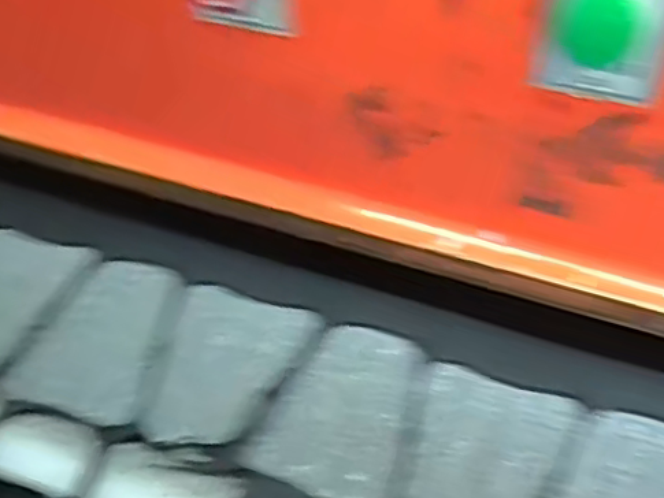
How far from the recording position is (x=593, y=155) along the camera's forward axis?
0.447m

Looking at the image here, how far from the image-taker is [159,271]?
2.031ft

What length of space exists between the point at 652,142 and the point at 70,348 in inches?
16.67

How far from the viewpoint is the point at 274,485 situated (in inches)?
19.29

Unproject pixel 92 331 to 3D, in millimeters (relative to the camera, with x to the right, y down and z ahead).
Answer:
(-182, 65, 589)

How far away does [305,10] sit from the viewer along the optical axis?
18.36 inches

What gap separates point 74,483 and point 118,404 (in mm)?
65

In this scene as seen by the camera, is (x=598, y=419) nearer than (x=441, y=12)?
No

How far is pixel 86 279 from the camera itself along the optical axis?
0.621m

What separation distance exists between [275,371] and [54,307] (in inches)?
7.46

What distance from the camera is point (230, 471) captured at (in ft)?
1.638

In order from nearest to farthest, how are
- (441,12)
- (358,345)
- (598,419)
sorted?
1. (441,12)
2. (598,419)
3. (358,345)

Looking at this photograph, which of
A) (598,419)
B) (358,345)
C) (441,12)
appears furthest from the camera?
(358,345)

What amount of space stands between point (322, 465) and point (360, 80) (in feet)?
0.814

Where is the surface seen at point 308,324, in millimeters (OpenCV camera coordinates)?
(-17, 58, 572)

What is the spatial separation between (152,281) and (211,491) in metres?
0.191

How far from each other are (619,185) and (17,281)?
45.8 centimetres

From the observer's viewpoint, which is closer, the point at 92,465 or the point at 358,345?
the point at 92,465

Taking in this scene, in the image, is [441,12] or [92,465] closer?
[441,12]

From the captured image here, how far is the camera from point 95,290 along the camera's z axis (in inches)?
24.16

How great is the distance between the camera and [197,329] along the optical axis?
576mm

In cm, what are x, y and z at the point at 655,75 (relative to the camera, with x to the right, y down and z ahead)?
(16.5, -8.7, 39.7)

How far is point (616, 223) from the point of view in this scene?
18.58 inches
